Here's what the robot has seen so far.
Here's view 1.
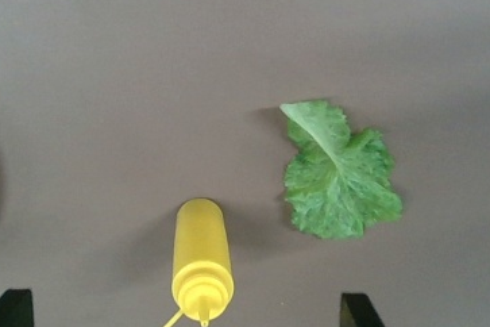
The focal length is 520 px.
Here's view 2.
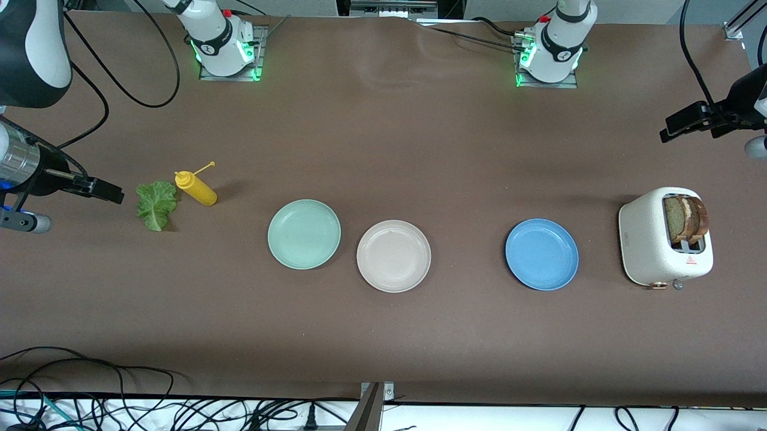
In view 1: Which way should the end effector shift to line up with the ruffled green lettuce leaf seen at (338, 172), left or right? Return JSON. {"answer": "right"}
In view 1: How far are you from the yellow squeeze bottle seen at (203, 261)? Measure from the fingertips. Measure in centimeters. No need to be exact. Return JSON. {"answer_cm": 24}
